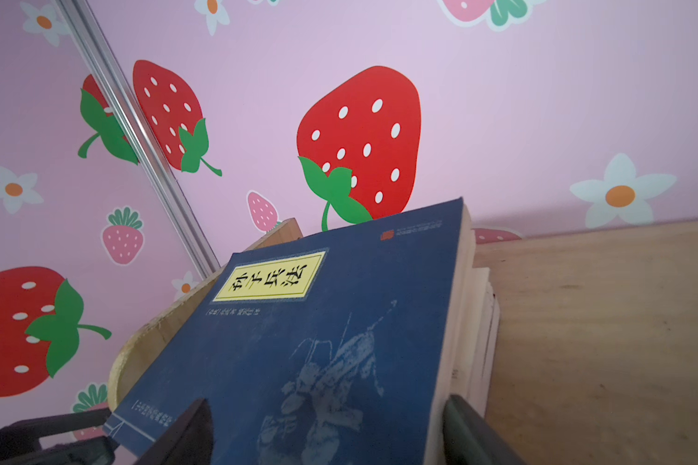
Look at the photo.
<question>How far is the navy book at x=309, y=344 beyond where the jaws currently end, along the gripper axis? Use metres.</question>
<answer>0.037 metres</answer>
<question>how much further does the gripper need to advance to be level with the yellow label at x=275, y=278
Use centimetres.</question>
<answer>9.7 centimetres</answer>
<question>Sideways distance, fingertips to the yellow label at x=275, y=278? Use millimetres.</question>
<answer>30 millimetres to the left</answer>
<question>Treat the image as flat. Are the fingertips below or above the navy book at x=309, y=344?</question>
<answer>below</answer>
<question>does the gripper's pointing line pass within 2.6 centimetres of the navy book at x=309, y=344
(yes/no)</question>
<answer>yes</answer>
